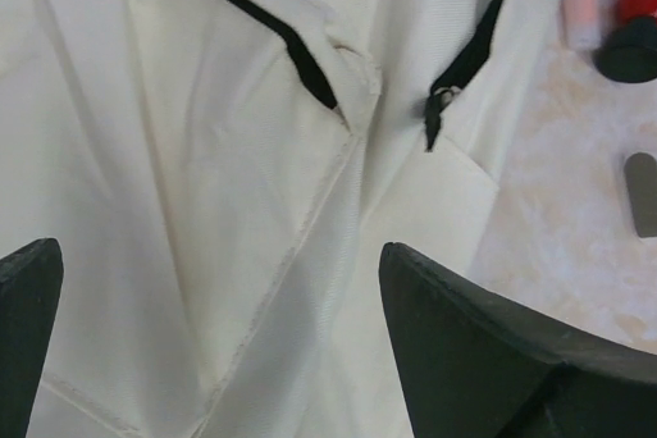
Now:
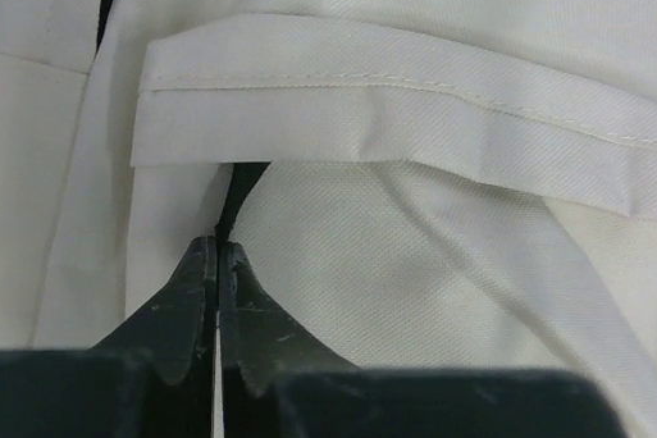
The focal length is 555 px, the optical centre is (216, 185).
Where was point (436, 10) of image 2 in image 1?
out of view
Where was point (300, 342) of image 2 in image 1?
on the gripper
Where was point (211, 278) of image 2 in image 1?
on the gripper
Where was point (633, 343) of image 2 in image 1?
out of view
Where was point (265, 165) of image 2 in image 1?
out of view
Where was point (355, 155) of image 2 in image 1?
out of view
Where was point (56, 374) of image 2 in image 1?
on the gripper
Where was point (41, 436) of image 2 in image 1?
on the gripper
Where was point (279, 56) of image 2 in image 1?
out of view
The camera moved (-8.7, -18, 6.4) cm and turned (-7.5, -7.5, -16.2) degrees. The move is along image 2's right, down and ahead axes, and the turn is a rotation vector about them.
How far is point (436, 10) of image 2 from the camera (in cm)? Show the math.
Match in image 1: out of view, so can't triangulate
Depth ≈ 14.6 cm
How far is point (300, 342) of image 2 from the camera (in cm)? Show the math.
Match in image 1: it moves with the camera, so can't triangulate
Depth ≈ 8.2 cm
